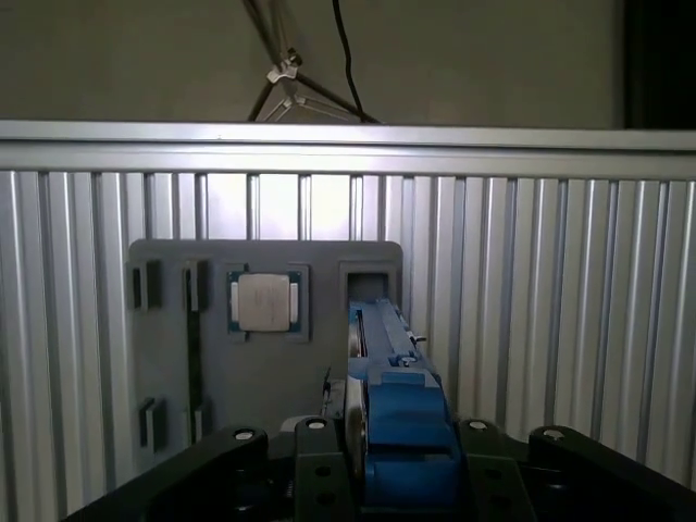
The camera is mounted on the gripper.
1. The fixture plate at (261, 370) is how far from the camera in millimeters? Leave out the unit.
327
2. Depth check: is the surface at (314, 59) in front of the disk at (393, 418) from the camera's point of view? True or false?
False.
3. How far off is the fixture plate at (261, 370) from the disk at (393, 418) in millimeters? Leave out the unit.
243
